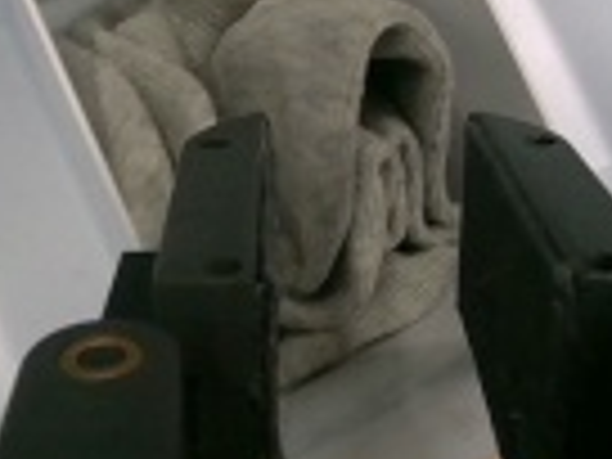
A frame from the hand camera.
Measure the straight-line distance from the point at (240, 69) to the bunched grey cloth at (308, 137). A rough figure will do. Say it as you would aloud.

Twenty-two millimetres

Work out how far the point at (227, 335) is from the point at (249, 38). A rough figure will do. Say it as you would aloud.

Sixty-one millimetres

Depth-wise, how much farther is the bunched grey cloth at (308, 137) than the point at (515, 317)? A rough figure will do. Say it as you would aloud.

Twenty-nine millimetres

Could you tell me how far apart the point at (308, 60) and the point at (402, 150) really are? A rough figure will do. Say it as you would aloud.

Sixteen millimetres

Quick one: depth of the point at (308, 60)? A rough figure will do. Say it as you would aloud.

One hundred ten millimetres

Taking 300 millimetres as the threshold, is the point at (389, 299) beyond it from the camera?

No

Could you estimate how far the point at (227, 335) is from the camera? A rough figure will do. Say it as you would aloud.

Seventy-two millimetres

